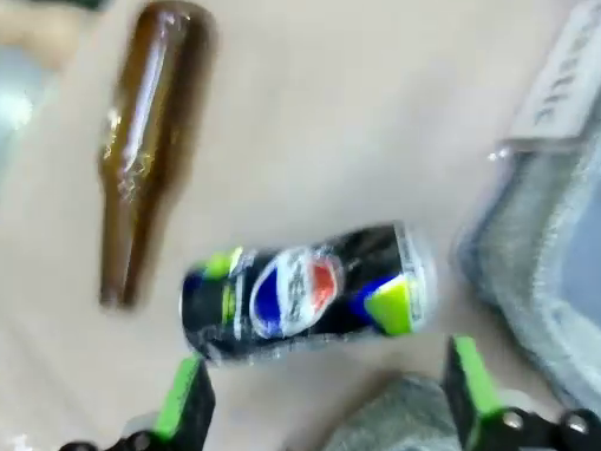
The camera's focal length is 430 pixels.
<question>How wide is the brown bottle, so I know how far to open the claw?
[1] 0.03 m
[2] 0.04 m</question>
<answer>2</answer>
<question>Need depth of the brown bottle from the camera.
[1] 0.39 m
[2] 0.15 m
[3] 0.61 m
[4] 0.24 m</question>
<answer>4</answer>
